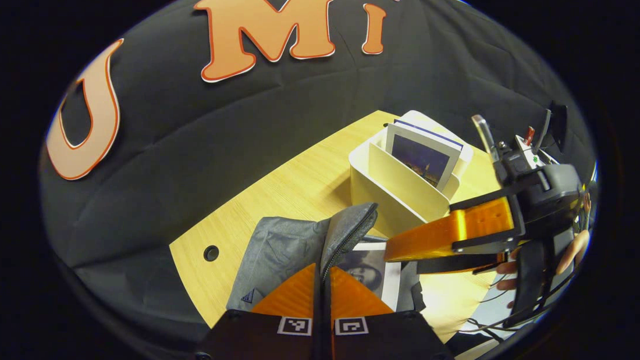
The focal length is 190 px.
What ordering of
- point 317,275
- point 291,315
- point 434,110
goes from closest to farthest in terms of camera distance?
point 291,315, point 317,275, point 434,110

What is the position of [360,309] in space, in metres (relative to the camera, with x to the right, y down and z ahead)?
(0.021, 0.075, 0.072)

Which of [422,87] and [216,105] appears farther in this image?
[422,87]

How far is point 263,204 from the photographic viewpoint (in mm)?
544

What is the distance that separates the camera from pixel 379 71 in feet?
2.218

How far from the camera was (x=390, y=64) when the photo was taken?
2.254 feet

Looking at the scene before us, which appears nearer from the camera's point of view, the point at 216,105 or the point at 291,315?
the point at 291,315

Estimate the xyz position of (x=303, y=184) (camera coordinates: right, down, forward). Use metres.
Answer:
(-0.053, 0.014, 0.587)

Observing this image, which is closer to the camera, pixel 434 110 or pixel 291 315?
pixel 291 315

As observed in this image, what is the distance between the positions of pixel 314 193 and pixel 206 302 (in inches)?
19.10

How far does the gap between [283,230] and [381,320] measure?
1.311ft

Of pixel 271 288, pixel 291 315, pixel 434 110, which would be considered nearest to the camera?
pixel 291 315

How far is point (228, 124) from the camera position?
0.404 m

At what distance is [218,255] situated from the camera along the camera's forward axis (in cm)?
42.3

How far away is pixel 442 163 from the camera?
331 mm

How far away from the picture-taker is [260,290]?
0.321 m

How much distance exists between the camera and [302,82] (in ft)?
1.562

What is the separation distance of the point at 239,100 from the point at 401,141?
39.0 cm

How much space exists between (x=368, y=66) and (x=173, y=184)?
815mm

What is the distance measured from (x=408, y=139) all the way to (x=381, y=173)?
0.123 m

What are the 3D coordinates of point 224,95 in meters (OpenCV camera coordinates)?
(-0.214, -0.223, 0.345)

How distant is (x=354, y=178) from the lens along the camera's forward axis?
0.402 metres

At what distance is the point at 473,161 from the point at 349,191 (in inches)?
21.92
